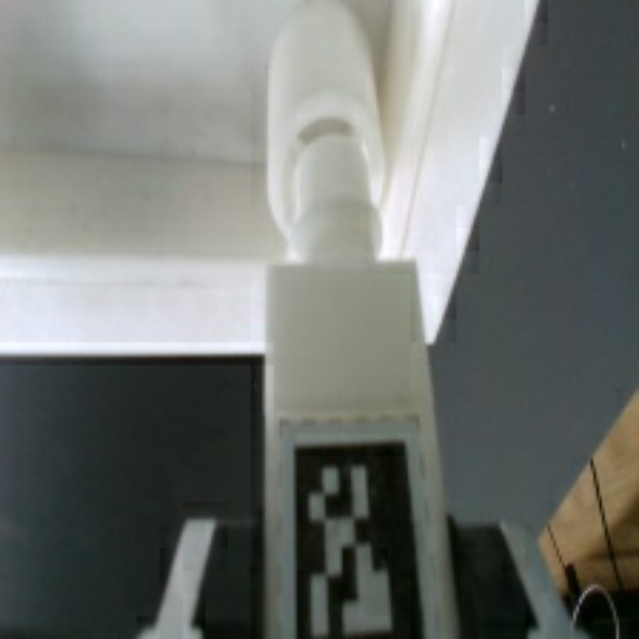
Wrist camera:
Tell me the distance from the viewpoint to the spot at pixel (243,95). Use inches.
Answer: Looks like 5.6 inches.
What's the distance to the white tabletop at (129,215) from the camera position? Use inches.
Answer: About 5.5 inches from the camera.
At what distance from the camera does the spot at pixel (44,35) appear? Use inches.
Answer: Around 5.0 inches.
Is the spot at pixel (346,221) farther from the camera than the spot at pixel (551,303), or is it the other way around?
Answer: It would be the spot at pixel (551,303).
